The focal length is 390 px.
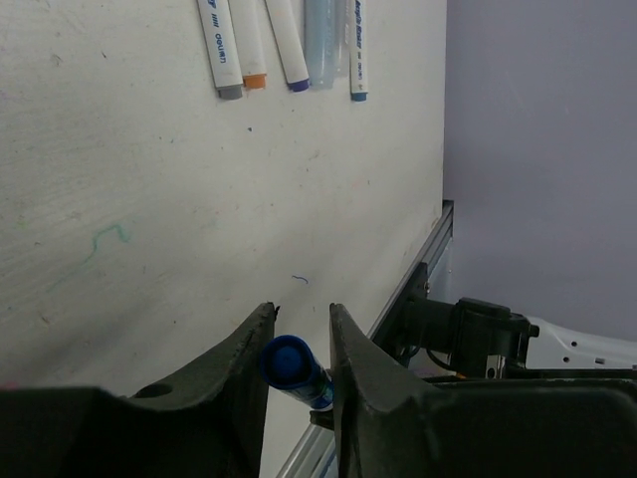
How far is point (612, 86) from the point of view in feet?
1.733

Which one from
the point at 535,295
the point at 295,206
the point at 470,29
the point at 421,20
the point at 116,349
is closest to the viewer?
the point at 116,349

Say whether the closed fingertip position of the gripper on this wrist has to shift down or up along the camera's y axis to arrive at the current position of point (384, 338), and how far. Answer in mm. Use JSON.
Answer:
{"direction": "down", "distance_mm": 88}

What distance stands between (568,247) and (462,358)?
363mm

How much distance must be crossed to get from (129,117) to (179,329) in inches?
3.90

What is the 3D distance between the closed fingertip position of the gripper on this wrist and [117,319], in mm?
78

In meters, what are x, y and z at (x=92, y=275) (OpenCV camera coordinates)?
(-0.089, 0.013, 0.147)

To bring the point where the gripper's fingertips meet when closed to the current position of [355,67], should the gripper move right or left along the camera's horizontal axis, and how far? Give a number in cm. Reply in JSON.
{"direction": "right", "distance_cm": 3.3}

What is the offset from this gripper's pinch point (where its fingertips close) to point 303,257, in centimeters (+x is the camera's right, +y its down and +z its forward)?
(-0.8, -1.3, 13.5)

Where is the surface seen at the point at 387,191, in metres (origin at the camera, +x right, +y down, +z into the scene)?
(0.068, -0.055, 0.423)

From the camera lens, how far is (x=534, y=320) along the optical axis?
41.3 cm

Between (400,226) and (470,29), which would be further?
(470,29)

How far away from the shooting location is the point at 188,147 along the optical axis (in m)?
0.179

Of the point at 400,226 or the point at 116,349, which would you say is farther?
the point at 400,226

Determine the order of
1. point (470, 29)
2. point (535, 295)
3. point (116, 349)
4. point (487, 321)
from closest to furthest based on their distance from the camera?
point (116, 349) → point (487, 321) → point (470, 29) → point (535, 295)

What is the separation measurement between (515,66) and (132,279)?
2.009 feet

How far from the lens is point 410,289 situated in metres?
0.509

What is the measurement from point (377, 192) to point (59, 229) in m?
0.303

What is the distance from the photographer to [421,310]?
476mm

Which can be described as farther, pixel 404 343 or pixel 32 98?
pixel 404 343

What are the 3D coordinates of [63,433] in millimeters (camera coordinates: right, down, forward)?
(-21, 15, 31)

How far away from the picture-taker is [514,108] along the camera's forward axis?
0.597m

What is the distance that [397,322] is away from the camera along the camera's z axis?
0.469 meters

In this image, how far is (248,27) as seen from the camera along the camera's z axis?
0.620 feet

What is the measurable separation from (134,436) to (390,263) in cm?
43.2

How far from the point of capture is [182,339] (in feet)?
0.628

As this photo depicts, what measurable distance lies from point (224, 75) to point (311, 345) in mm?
210
